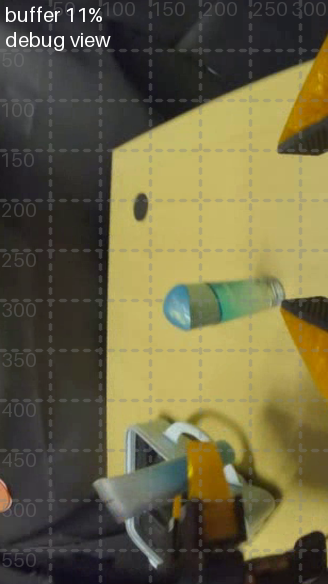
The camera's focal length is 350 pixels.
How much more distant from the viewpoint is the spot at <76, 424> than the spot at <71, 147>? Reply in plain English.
From the viewpoint, the spot at <76, 424> is farther than the spot at <71, 147> by approximately 11.8 centimetres.
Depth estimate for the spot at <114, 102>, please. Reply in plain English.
The distance from the camera to the spot at <114, 102> comes out to 78.7 centimetres.
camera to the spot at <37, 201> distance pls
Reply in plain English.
From where the picture was taken, the spot at <37, 201> is about 72.2 centimetres away.
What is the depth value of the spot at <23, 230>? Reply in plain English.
The spot at <23, 230> has a depth from the camera of 71.4 centimetres.
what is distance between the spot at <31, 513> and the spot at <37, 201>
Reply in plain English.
The distance from the spot at <31, 513> to the spot at <37, 201> is 81.7 centimetres.
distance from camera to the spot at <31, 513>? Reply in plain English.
In camera coordinates, the spot at <31, 513> has a depth of 75.0 centimetres.
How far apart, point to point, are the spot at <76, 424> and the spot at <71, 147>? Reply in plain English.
Between the spot at <76, 424> and the spot at <71, 147>, the distance is 70.0 centimetres.
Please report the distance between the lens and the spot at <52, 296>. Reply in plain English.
The estimated depth of the spot at <52, 296> from the camera is 77.9 centimetres.
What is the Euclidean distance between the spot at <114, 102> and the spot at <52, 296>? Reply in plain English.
The distance separating the spot at <114, 102> and the spot at <52, 296> is roughly 51.1 centimetres.
